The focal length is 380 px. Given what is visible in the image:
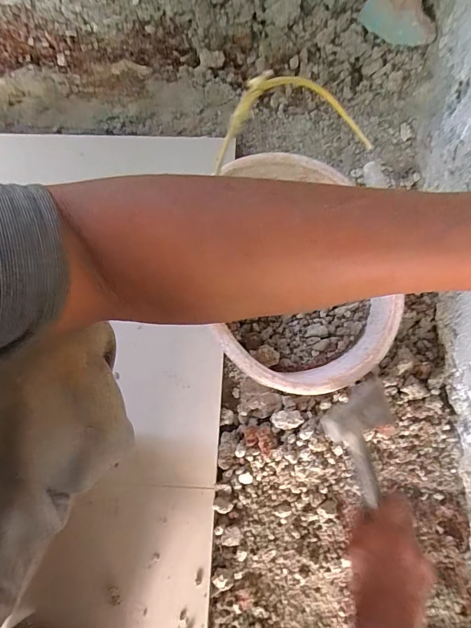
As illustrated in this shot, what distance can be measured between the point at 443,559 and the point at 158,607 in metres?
0.392

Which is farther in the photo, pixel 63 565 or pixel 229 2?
pixel 229 2

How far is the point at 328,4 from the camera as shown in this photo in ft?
2.505

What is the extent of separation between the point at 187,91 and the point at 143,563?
2.689ft

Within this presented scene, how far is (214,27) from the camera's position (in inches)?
31.48

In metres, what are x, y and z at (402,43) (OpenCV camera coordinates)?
(0.314, -0.497, 0.739)

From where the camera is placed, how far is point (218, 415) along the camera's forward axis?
55.8 centimetres

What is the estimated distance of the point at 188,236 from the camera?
19.5cm

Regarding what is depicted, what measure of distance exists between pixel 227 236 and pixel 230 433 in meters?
0.431

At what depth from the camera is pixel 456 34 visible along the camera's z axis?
60.6 centimetres

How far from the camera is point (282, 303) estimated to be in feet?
0.677

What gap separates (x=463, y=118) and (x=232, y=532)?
0.677 m

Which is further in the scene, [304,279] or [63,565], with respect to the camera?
[63,565]

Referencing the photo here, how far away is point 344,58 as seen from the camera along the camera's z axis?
759 mm

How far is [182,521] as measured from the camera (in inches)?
20.11

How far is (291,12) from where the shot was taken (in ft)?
2.527

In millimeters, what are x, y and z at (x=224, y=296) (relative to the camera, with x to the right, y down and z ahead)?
(-5, -8, 200)

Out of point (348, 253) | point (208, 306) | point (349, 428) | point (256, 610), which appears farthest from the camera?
point (256, 610)

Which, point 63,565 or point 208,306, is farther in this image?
point 63,565

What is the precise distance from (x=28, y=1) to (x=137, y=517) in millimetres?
992

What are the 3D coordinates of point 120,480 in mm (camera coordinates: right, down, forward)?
(-166, 247, 535)

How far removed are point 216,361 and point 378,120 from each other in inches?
21.19

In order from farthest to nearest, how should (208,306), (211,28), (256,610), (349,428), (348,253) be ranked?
(211,28), (256,610), (349,428), (208,306), (348,253)
